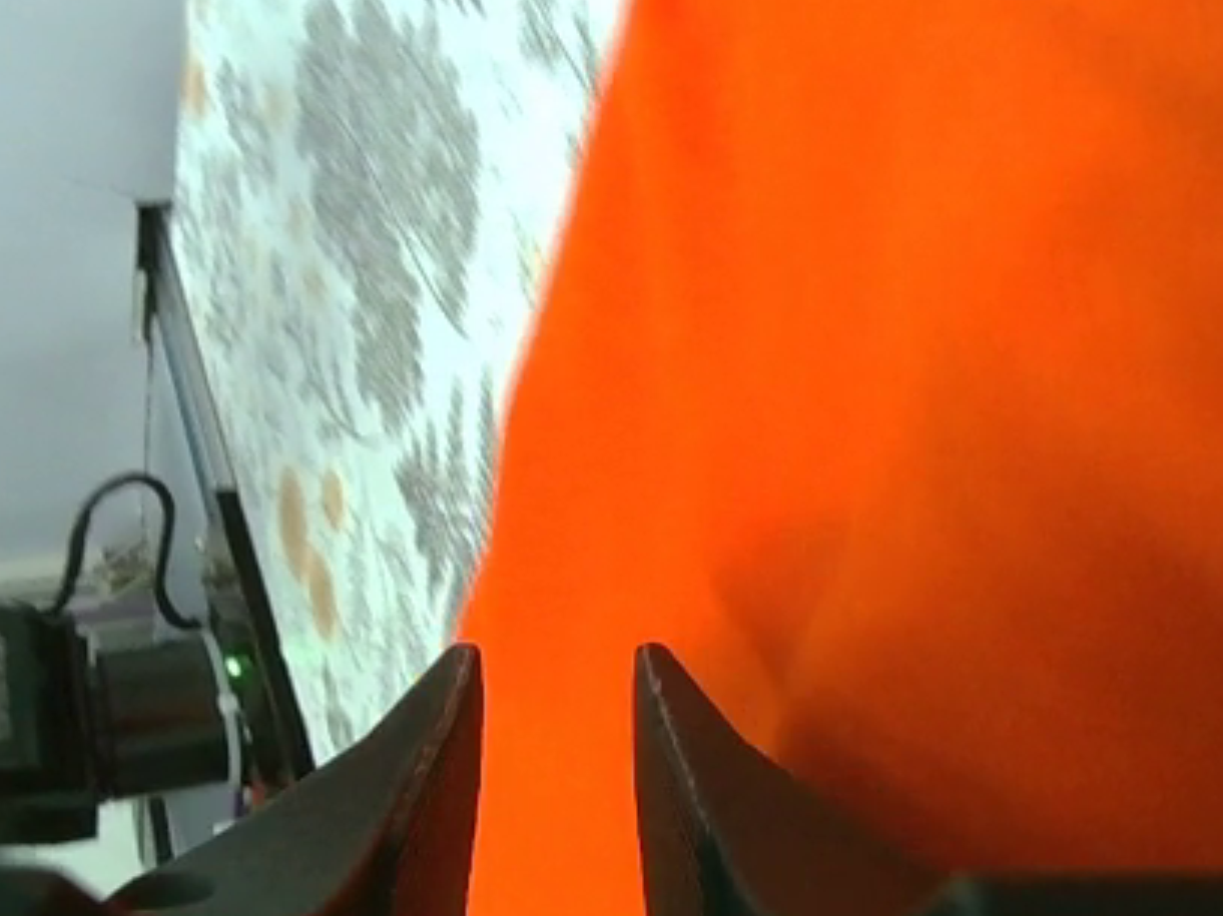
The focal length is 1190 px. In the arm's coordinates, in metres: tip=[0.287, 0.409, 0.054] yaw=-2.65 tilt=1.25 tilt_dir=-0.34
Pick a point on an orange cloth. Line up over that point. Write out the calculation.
Orange cloth: pixel (1023, 382)
Spot straight below the gripper: (740, 649)
Gap right in the picture ≈ 0.046 m
Gap up in the picture ≈ 0.035 m
Picture right, in the arm's axes = (cos(yaw), sin(yaw)) = (cos(-2.65), sin(-2.65)) = (-0.882, -0.472)
Picture up, in the arm's axes = (-sin(yaw), cos(yaw)) = (0.472, -0.882)
Move = gap right · picture right + gap up · picture up = 0.046 · (-0.882, -0.472) + 0.035 · (0.472, -0.882) = (-0.024, -0.053) m
Target = tip + move = (0.287, 0.409) + (-0.024, -0.053) = (0.263, 0.356) m
Length of the move = √((-0.024)² + (-0.053)²) = 0.058 m
Lined up already (within 0.02 m)? 0.058 ≥ 0.02, so no
